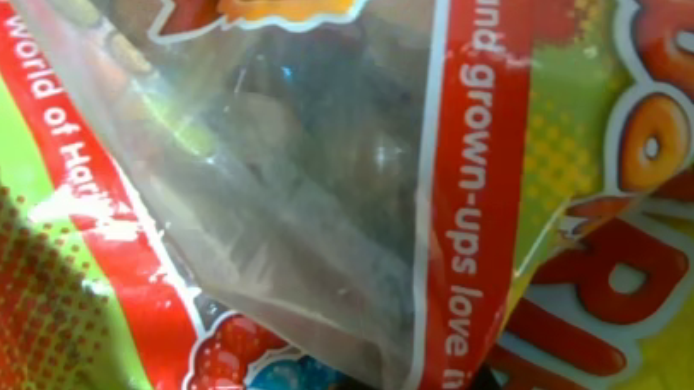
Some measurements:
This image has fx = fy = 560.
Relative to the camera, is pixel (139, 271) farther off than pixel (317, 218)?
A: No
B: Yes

B

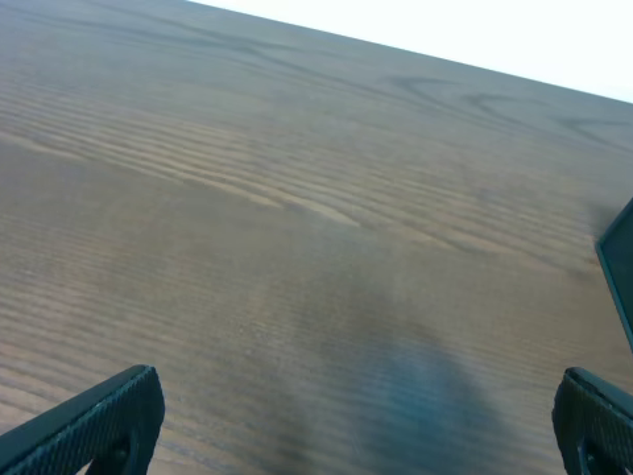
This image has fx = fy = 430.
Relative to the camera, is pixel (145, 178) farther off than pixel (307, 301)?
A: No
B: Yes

B

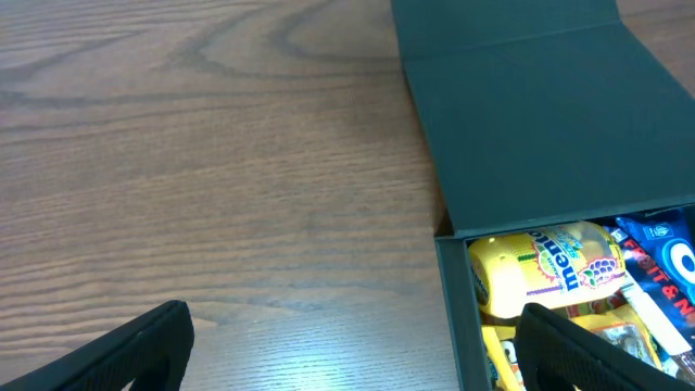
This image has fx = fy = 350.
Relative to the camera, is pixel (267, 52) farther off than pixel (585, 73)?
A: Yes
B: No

A

